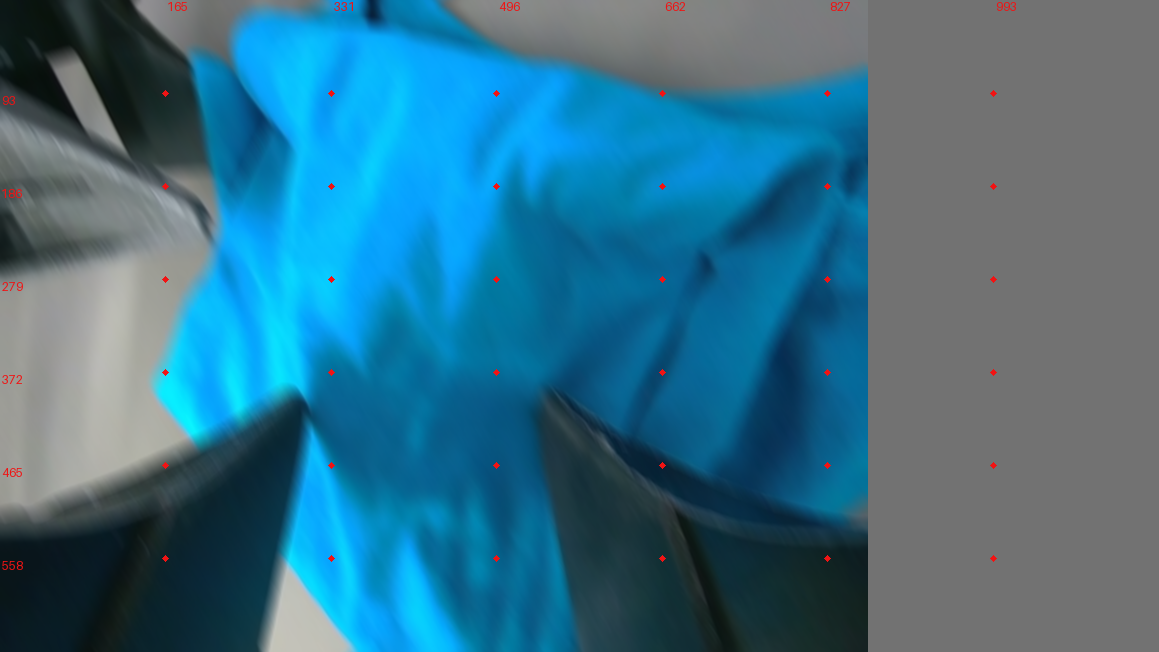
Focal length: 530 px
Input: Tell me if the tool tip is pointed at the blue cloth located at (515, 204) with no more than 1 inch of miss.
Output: no
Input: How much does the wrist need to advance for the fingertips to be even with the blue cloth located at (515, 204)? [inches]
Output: about 0.8 inches
